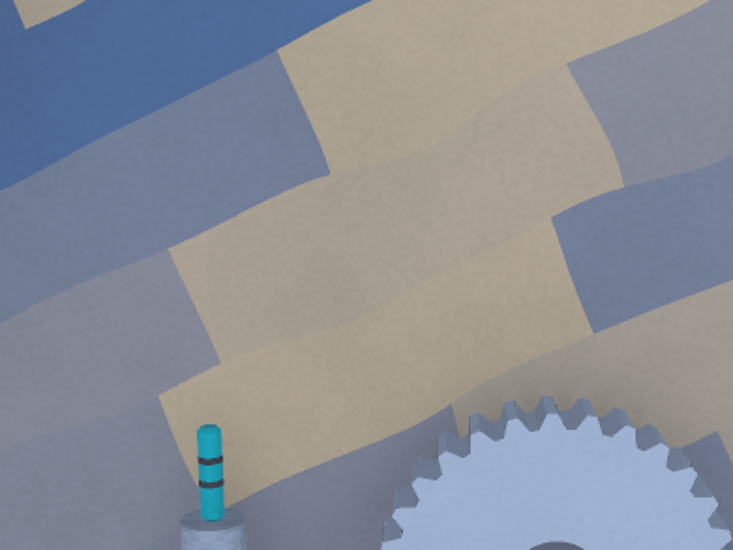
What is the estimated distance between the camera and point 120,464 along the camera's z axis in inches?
6.83

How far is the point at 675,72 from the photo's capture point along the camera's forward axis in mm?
160

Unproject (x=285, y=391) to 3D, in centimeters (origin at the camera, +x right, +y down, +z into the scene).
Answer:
(-1.2, 1.7, 17.0)

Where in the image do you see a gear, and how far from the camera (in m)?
[580,502], 0.161 m

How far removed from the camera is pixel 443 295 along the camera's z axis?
0.166m

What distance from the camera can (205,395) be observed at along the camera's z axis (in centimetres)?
17.1

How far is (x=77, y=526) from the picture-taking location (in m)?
0.176

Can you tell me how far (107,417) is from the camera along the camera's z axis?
0.172m

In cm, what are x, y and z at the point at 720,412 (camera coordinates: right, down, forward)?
(5.1, 2.0, 16.7)

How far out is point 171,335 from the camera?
0.557 feet

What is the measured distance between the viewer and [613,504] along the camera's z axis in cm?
16.0
